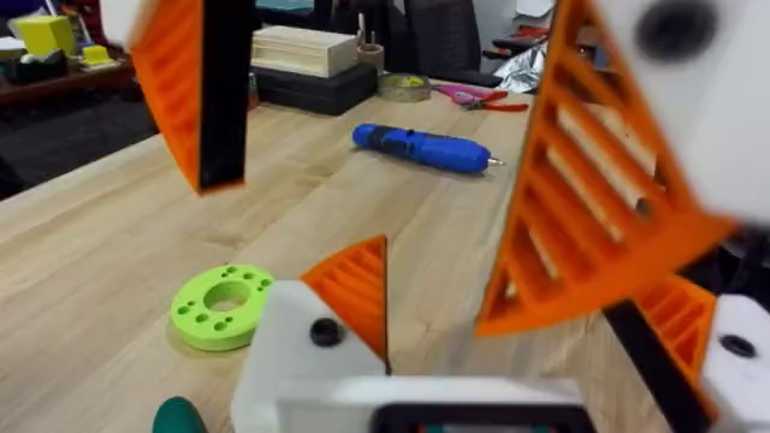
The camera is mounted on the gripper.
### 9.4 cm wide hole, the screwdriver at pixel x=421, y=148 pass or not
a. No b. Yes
b.

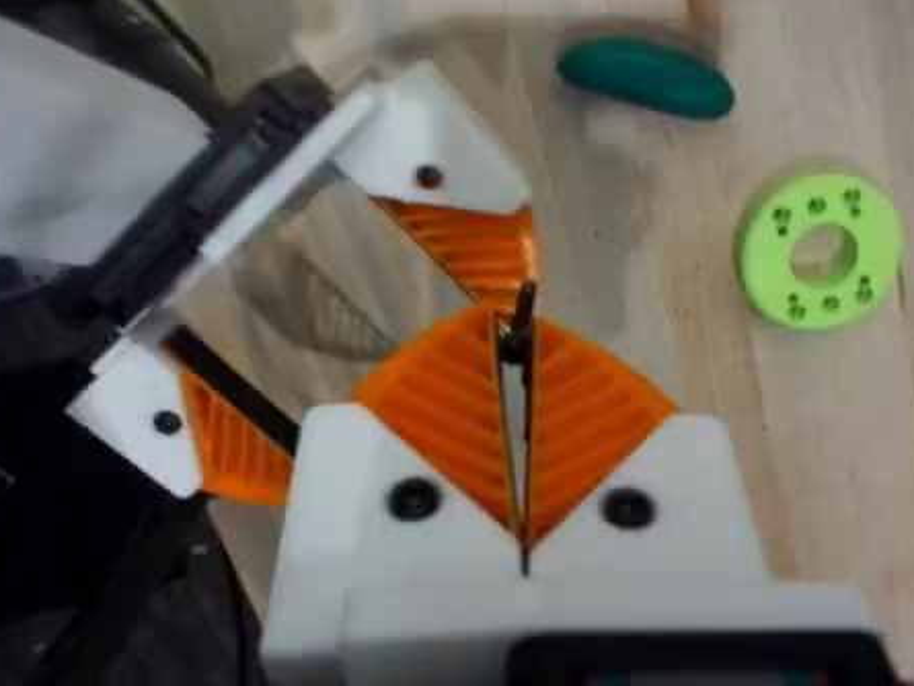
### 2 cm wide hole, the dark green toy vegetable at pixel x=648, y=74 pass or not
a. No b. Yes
a.

